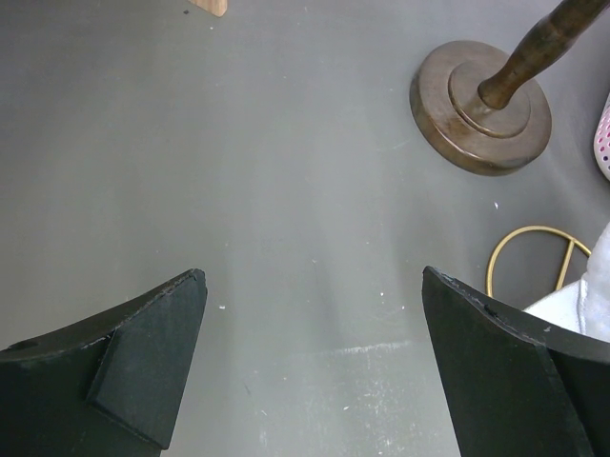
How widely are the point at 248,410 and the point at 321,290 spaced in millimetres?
103

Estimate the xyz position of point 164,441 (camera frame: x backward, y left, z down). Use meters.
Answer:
(-0.110, 0.043, 0.063)

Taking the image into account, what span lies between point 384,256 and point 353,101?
15.9cm

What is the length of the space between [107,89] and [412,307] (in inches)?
12.65

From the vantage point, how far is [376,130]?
14.31 inches

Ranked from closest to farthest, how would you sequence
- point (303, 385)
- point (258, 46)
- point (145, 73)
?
point (303, 385) → point (145, 73) → point (258, 46)

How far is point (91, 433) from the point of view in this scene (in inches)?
2.99

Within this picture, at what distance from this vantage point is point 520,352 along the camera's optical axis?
7.6 cm

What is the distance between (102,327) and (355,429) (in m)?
0.240

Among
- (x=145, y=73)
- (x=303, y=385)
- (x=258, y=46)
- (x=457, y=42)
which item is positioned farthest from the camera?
(x=457, y=42)

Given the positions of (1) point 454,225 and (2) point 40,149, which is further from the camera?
(1) point 454,225

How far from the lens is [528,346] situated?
74 mm

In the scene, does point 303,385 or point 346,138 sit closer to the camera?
point 303,385

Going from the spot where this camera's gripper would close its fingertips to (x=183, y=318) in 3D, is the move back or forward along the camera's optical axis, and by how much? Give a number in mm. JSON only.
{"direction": "back", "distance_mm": 24}

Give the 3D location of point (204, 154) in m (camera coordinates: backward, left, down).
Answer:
(-0.318, 0.090, -0.064)

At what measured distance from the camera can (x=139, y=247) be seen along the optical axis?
0.283 m

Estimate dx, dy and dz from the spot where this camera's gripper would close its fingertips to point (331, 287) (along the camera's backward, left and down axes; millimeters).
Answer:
(-156, -16, 28)

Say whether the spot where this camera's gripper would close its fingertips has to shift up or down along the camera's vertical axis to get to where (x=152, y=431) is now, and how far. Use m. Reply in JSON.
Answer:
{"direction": "down", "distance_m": 0.037}

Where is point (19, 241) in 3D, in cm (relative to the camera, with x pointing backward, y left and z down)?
(-26.7, 21.1, 0.9)

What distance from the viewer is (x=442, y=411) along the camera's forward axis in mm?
292

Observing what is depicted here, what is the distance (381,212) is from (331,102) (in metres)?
0.121

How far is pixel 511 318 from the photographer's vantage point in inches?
3.61

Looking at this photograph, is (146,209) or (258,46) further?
(258,46)

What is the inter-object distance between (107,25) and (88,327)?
354 millimetres

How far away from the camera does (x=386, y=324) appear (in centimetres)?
30.4

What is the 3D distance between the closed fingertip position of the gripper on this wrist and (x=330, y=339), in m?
0.158

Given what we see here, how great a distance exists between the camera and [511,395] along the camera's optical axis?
80 mm
